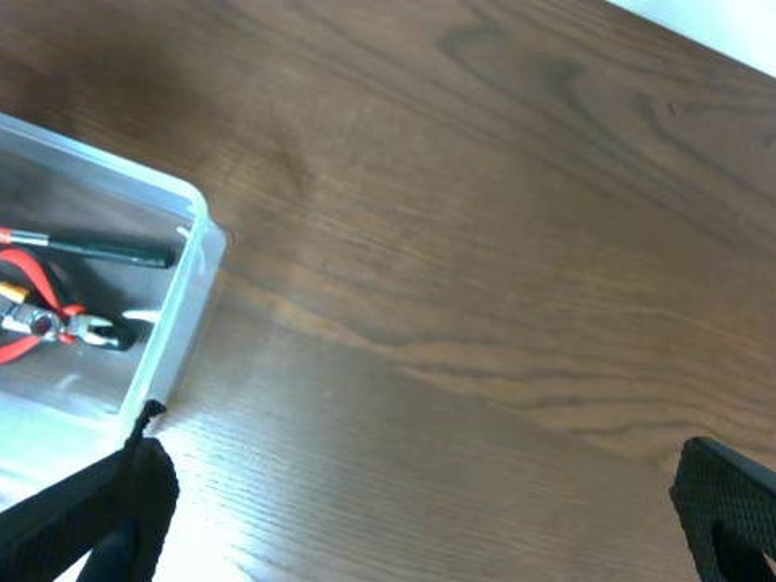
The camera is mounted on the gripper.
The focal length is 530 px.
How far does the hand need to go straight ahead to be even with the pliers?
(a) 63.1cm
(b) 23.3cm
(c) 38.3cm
b
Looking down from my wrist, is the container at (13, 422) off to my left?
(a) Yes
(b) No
a
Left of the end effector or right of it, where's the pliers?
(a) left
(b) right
a
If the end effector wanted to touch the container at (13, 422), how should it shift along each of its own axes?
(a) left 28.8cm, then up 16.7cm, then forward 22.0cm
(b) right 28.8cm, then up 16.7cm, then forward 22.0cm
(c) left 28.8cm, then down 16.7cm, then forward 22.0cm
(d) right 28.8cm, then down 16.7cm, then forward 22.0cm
c
